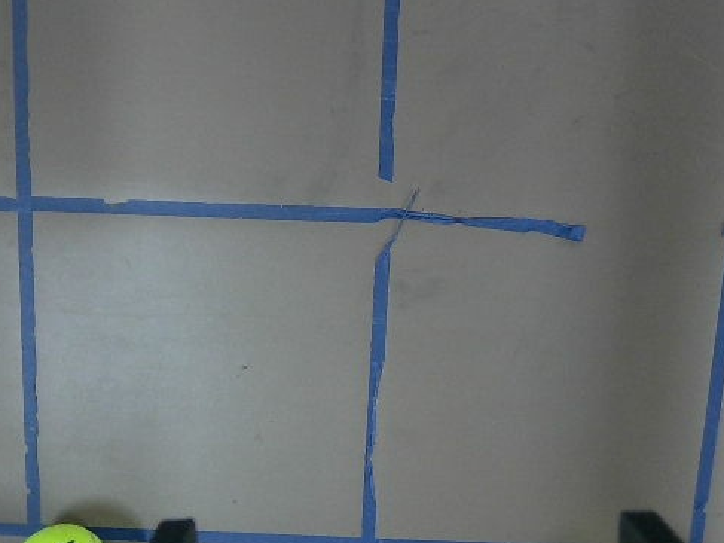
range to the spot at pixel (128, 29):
0.452 m.
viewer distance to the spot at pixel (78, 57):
0.454 m.
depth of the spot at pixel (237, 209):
0.469 m.
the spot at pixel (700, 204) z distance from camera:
0.471 m.
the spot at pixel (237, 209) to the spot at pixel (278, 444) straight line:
0.169 m.
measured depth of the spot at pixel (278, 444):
0.491 m.
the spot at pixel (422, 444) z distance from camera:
0.492 m.
